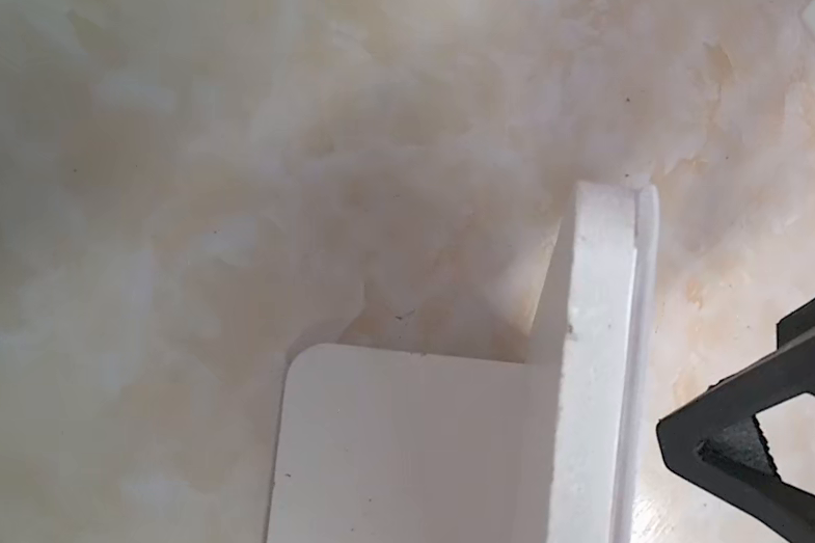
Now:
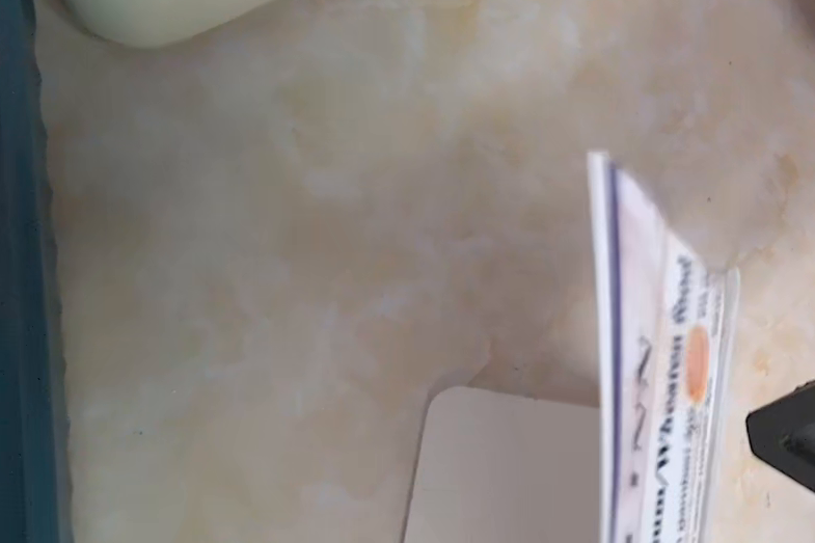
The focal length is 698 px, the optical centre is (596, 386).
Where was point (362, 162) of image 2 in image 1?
[173, 57]
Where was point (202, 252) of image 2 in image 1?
out of view
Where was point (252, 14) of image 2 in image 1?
out of view
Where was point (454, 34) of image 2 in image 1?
out of view
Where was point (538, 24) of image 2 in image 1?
out of view
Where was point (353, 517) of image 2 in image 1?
[198, 514]
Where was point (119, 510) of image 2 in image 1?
out of view
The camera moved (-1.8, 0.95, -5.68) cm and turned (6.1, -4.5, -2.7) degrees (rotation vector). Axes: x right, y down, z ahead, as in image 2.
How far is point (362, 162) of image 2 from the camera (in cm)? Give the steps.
In image 1: (173, 57)
Lens distortion: small, but non-square pixels can throw off triangulation
Depth by eye: about 34.1 cm
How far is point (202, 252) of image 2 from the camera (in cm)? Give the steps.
In image 1: out of view, so can't triangulate
Depth by eye: about 31.1 cm
